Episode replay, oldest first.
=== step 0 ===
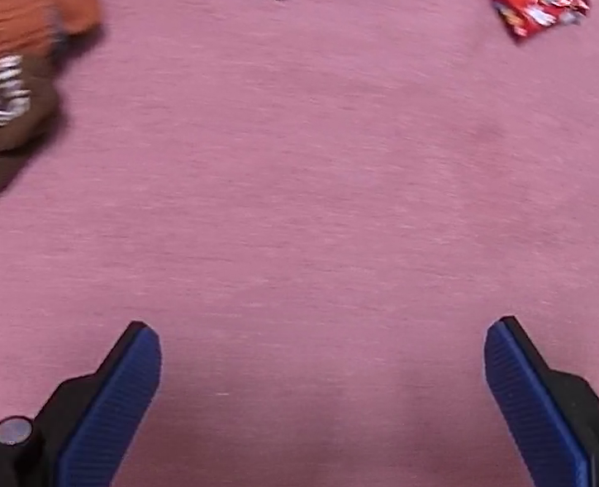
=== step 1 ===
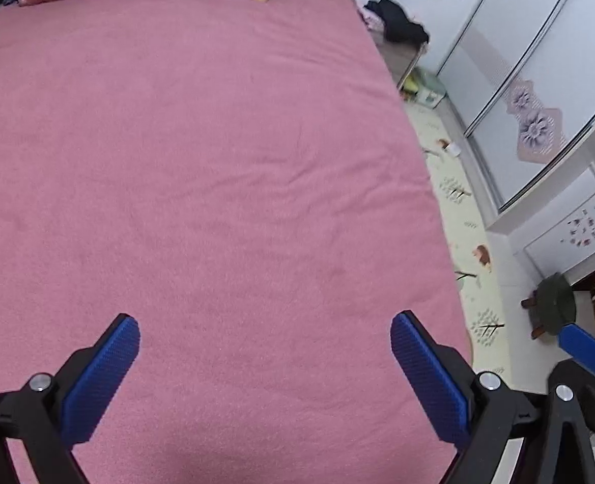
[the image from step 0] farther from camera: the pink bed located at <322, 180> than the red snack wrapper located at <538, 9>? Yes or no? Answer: No
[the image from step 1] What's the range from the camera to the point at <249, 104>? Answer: ~25.8 inches
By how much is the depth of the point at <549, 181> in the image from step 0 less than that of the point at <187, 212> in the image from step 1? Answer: 6.7 inches
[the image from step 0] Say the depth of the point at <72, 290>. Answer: ~9.0 inches
